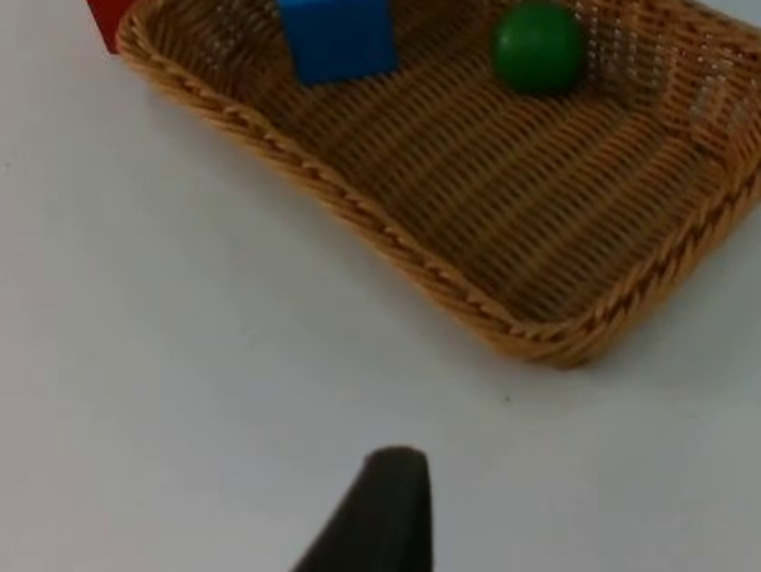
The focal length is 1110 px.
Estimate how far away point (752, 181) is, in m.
0.424
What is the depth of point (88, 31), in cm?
60.6
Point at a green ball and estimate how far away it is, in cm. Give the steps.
Location: (539, 51)
Endpoints: (537, 0), (537, 93)
Apparent size = 93 − 0 = 93 px
Actual size ≈ 4.3 cm
Depth = focal length × actual size ÷ apparent size = 1110 × 4.3 ÷ 93 = 51.3 cm
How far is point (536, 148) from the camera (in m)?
0.511
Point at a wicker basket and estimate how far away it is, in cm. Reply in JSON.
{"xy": [547, 219], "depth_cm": 48.4}
